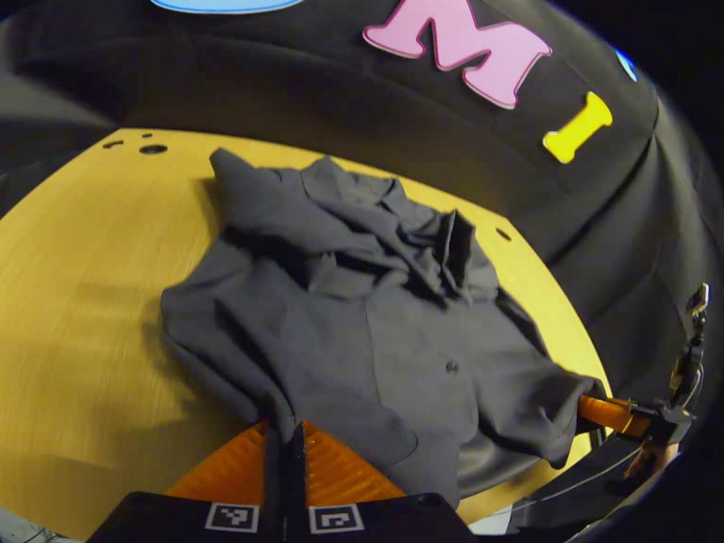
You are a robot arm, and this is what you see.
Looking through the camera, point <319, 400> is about 0.187 m away.
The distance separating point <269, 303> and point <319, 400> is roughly 0.106 m.
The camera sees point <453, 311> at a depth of 0.345 m.
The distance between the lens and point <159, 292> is 0.215 m.
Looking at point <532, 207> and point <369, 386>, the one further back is point <532, 207>.
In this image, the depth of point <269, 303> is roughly 0.246 m.
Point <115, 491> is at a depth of 0.085 m.
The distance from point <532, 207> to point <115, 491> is 1.037 m.
